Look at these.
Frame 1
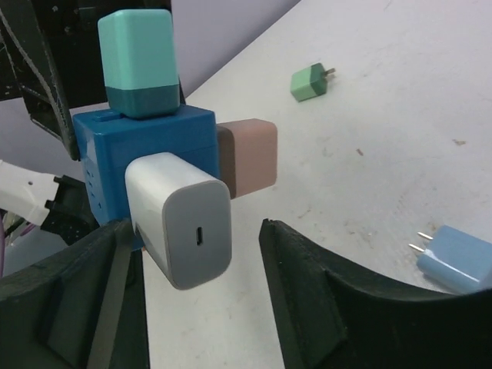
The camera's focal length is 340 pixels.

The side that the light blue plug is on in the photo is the right.
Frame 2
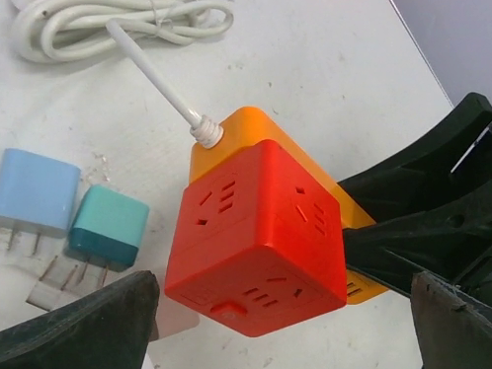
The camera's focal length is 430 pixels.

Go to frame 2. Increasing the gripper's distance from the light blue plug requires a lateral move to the right.
